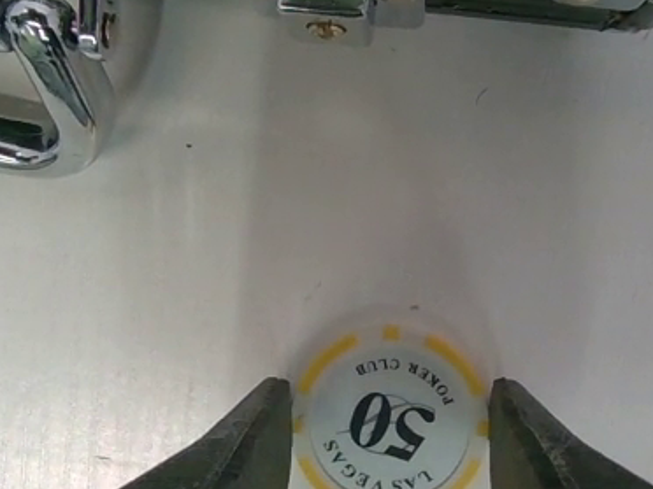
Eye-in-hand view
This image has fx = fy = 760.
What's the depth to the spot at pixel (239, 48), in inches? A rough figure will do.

6 in

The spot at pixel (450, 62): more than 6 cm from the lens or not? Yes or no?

yes

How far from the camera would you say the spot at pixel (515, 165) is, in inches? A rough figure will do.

6 in

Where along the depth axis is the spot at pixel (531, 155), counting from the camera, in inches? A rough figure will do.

6 in

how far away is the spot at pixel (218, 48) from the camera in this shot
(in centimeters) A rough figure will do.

15 cm

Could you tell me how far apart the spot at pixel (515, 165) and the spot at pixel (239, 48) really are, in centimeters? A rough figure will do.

6 cm

